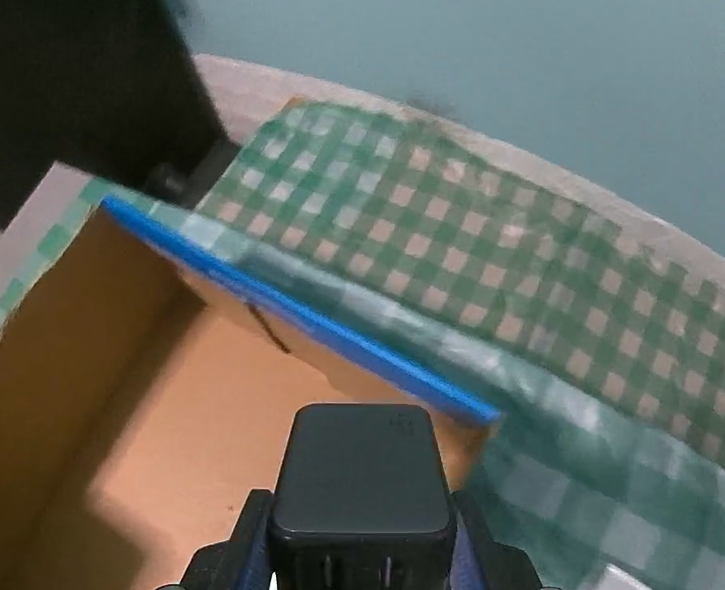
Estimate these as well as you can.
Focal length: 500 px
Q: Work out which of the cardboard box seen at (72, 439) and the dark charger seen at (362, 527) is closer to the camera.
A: dark charger
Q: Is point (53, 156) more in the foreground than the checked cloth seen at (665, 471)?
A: no
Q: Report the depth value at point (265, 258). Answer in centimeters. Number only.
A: 33.7
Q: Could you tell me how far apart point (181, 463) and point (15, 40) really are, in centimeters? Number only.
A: 72.9
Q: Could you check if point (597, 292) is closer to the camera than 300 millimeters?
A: no
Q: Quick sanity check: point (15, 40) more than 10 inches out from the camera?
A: yes
